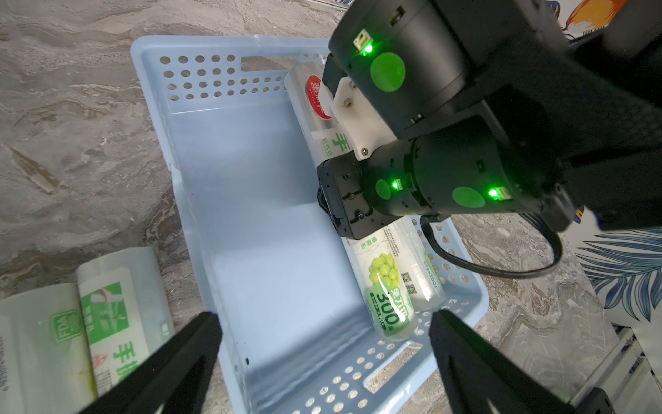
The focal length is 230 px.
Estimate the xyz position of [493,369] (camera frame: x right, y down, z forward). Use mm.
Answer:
(47, 46, 65)

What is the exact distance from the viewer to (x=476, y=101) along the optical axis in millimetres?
98

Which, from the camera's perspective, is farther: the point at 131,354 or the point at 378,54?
the point at 131,354

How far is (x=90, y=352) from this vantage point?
154 mm

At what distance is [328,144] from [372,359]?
21.2cm

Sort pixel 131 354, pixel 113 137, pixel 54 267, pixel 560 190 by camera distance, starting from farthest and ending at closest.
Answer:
pixel 113 137 > pixel 54 267 > pixel 131 354 > pixel 560 190

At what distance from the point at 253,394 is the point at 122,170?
234 mm

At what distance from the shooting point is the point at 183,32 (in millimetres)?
301

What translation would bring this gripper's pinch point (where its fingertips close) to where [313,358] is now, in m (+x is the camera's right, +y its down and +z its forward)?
(-0.014, 0.108, 0.145)

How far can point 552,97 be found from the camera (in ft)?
0.28

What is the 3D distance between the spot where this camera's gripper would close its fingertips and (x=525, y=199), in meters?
0.10

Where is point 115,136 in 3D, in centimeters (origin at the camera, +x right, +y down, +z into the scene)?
(-21.4, -5.6, 23.5)

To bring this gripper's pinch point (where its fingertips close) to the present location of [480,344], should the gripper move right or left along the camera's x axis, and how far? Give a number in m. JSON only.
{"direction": "right", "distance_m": 0.049}

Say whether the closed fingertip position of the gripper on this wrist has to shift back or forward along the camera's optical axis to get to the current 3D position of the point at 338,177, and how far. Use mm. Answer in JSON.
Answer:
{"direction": "forward", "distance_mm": 103}

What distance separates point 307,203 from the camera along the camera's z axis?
293mm

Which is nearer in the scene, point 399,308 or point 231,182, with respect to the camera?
point 399,308

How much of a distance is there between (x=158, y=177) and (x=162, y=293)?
0.369ft

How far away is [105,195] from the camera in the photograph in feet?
0.71

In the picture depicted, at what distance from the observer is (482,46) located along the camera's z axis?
9.2cm

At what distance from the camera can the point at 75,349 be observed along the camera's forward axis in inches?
6.12

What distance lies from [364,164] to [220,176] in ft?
0.54

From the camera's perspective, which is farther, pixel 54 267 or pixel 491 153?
pixel 54 267

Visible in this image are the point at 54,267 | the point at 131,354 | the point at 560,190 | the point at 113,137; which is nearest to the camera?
the point at 560,190

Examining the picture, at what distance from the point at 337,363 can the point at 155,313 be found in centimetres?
17.6

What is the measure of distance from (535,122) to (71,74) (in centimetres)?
38.7

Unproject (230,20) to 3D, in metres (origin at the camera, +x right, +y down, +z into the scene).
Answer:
(-0.142, -0.240, 0.340)

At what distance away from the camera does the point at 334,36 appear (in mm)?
121
